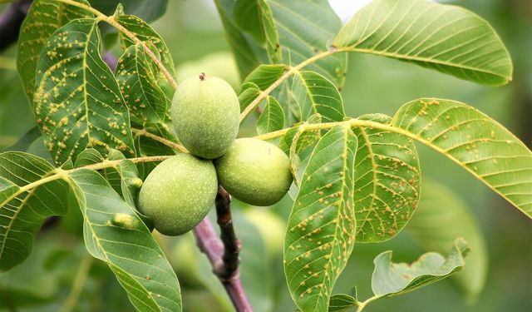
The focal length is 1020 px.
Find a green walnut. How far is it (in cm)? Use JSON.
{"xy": [205, 116], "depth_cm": 55.4}
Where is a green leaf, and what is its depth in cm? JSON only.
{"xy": [80, 95], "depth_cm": 58.4}
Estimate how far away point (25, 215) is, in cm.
57.6
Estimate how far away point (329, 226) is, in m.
0.542
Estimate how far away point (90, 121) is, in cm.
58.1
